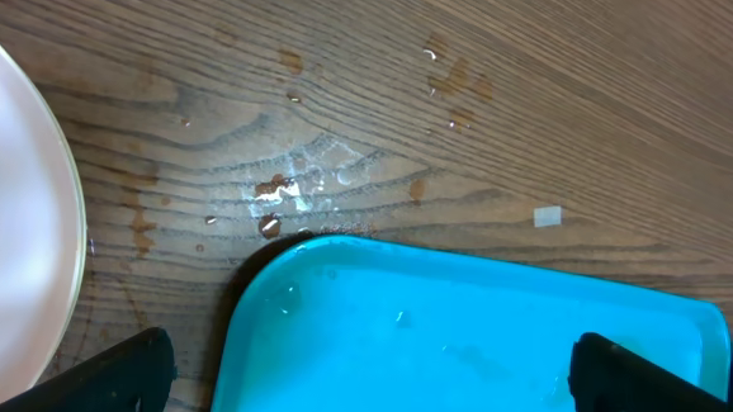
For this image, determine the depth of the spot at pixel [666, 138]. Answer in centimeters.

That's 32.9 cm.

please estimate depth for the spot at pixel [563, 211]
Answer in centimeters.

The camera is 27.7 cm from the spot at pixel [563, 211].

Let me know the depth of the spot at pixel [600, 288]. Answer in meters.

Roughly 0.276 m.

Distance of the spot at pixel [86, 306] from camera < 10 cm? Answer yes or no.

No.

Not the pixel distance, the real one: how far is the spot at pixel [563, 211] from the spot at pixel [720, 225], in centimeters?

I'd say 20.9 cm.

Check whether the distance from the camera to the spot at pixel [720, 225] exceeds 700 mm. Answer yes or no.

No.

